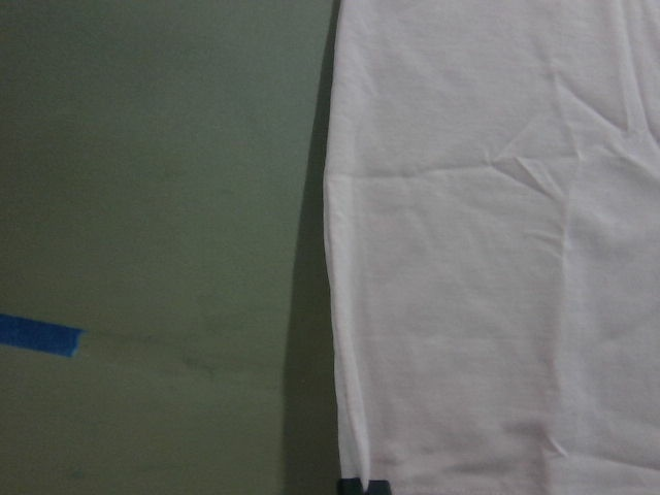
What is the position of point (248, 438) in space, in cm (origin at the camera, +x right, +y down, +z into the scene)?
(-3.1, 7.0, 17.8)

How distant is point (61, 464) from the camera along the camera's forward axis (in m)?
0.168

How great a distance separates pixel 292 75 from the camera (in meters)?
0.186

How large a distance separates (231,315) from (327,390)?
4.6 centimetres

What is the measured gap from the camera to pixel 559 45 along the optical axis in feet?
0.668

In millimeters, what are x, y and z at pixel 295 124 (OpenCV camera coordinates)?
(-14, -49, 186)

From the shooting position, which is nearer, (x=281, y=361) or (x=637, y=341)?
(x=281, y=361)

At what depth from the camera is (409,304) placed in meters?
0.189

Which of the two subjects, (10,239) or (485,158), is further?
(485,158)

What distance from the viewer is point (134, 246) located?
6.89 inches

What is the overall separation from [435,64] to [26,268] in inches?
6.82

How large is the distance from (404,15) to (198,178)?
106 millimetres

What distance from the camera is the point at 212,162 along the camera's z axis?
0.592 ft

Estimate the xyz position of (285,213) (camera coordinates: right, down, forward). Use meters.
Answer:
(-0.017, -0.014, 0.184)

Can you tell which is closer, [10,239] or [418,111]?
[10,239]

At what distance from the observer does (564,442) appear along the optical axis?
7.75 inches

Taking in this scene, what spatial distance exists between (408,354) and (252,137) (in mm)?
104

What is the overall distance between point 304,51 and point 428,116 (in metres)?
0.055

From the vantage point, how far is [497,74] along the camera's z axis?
0.653 feet

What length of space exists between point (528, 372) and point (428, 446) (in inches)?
2.00

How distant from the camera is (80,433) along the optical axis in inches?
6.67
